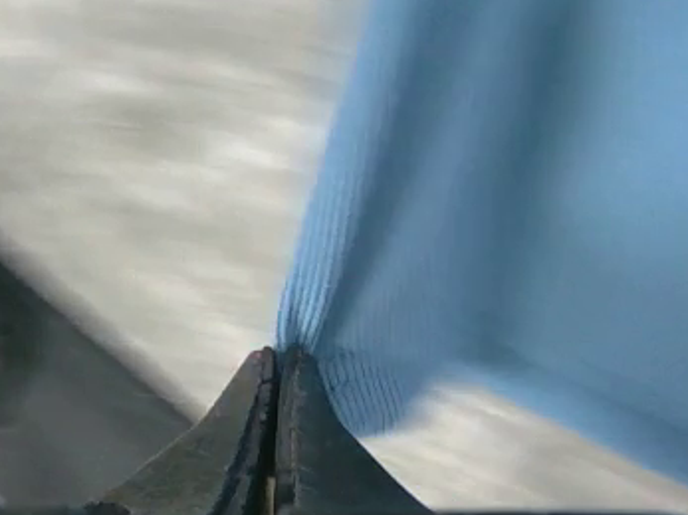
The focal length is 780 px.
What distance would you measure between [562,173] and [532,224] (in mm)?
13

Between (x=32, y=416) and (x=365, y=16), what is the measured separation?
231mm

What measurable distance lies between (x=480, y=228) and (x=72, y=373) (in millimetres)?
192

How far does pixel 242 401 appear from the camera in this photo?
0.376 feet

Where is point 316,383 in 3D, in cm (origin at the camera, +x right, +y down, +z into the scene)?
(-0.5, 2.0, 12.6)

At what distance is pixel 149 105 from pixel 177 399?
0.335 ft

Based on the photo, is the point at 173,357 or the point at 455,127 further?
the point at 173,357

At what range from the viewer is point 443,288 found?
18.5cm

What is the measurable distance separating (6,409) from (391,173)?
9.53 inches

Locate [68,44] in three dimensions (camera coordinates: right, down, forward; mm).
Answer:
(-94, -73, 263)

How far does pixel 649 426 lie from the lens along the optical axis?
0.18 m

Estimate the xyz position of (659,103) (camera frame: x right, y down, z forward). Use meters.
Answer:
(0.064, -0.031, 0.162)

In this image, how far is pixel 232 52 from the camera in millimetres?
223

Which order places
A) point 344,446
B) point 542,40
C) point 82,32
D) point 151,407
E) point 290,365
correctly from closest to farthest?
1. point 344,446
2. point 290,365
3. point 542,40
4. point 82,32
5. point 151,407

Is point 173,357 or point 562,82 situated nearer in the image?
point 562,82

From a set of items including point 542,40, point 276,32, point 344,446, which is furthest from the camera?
point 276,32

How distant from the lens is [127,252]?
0.887ft

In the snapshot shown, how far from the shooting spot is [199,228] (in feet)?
0.81

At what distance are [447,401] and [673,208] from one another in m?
0.08

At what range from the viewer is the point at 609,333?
0.579 feet

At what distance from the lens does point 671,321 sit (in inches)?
6.67

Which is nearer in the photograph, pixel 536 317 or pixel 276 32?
pixel 536 317

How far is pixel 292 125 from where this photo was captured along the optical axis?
8.54 inches
